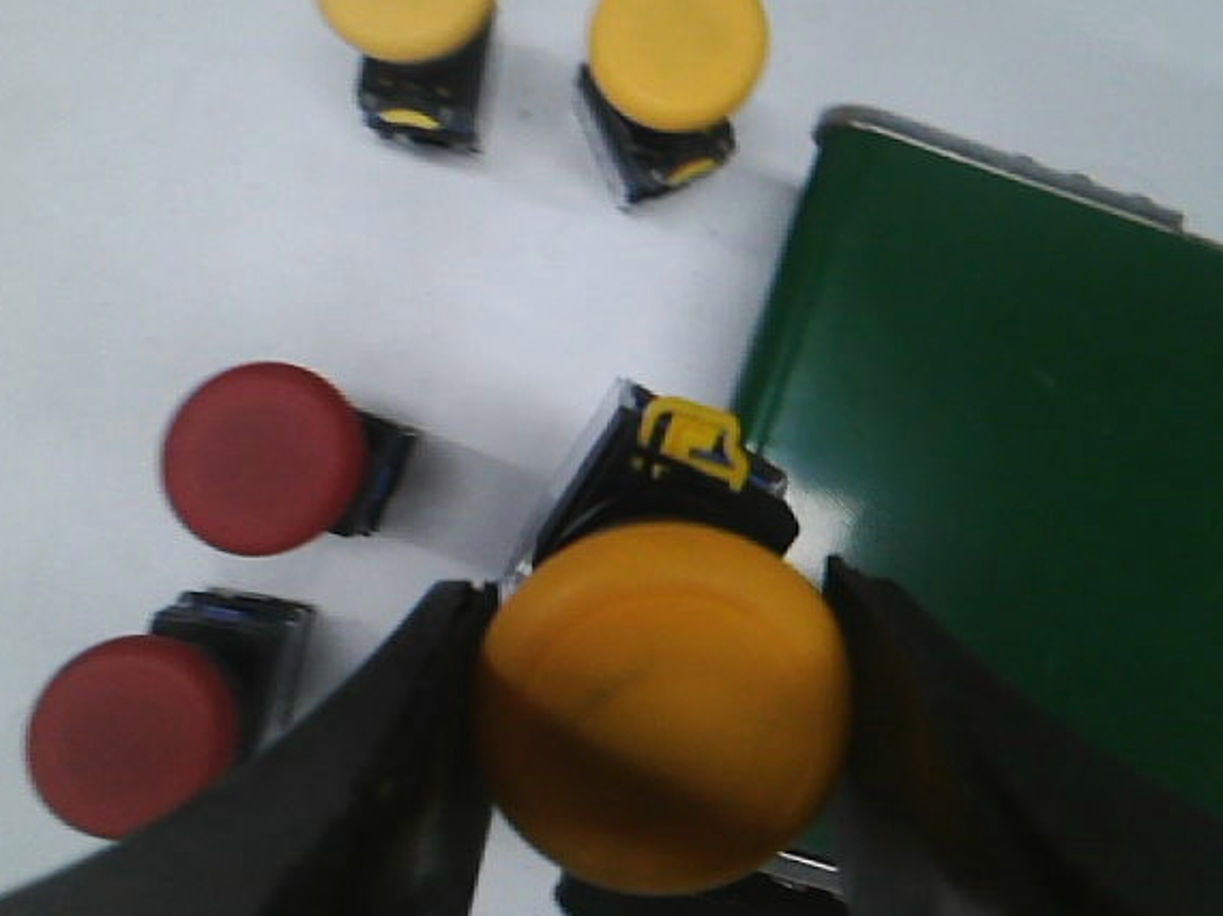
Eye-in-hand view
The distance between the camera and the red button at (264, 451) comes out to 8.1 in.
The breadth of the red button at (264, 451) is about 1.5 in.
